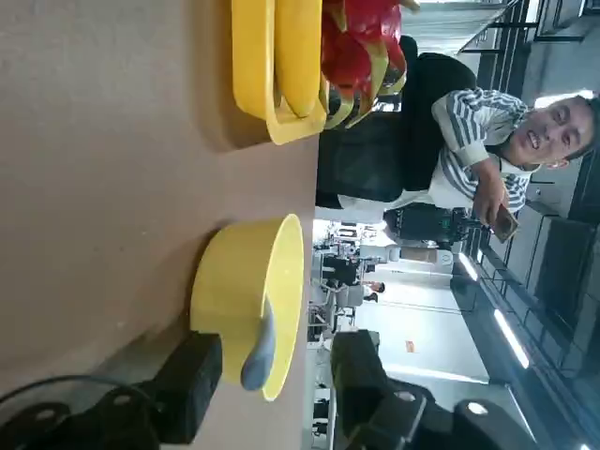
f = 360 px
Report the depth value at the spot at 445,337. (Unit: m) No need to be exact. 6.01
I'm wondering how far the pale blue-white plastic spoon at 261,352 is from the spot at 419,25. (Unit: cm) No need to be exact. 647
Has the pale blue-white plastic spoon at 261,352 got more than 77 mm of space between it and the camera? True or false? True.
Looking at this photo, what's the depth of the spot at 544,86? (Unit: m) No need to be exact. 5.67
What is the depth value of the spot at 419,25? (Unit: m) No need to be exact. 5.50
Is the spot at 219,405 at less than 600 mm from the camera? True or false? True.
